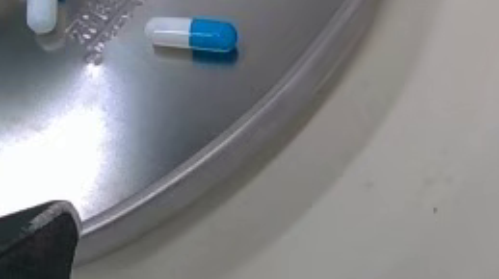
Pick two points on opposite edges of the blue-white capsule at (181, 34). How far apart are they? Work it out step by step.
Actual span ≈ 2.3 cm
Endpoints: (147, 34), (236, 34)
Apparent span = 236 - 147 = 89 px
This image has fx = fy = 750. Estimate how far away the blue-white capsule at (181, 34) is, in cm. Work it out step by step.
Depth = focal length · actual span / apparent span = 750 · 2.3 / 89 = 19.4 cm
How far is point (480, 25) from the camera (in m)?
0.188
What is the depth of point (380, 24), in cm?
18.7
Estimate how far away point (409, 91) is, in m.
0.180
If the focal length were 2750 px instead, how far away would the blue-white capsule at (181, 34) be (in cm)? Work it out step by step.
Depth = focal length · actual span / apparent span = 2750 · 2.3 / 89 = 71.1 cm
